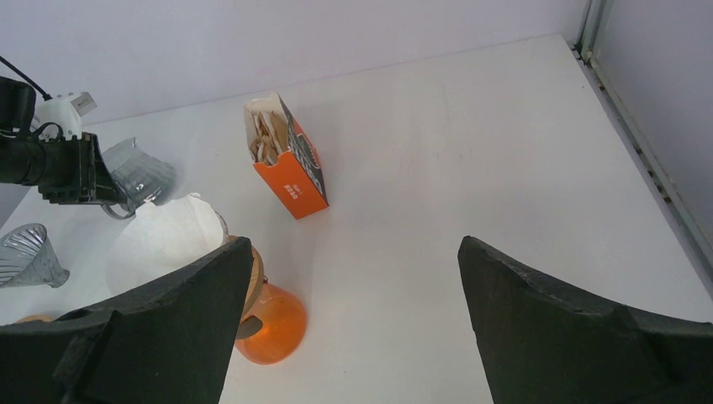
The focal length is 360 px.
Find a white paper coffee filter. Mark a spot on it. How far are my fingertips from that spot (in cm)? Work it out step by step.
Where the fingertips would meet: at (355, 243), depth: about 14.9 cm
White paper coffee filter: at (174, 231), depth: about 30.6 cm
Ahead = object depth - fingertip depth = 30.6 - 14.9 = 15.7 cm
Right of the fingertips: about -15.5 cm
Down from the fingertips: about 0.8 cm
Total distance = sqrt(ahead^2 + right^2 + down^2) = sqrt(15.7^2 + (-15.5)^2 + 0.8^2) = 22.1 cm
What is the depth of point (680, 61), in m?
0.445
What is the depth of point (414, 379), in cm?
37.9
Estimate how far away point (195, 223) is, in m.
0.302
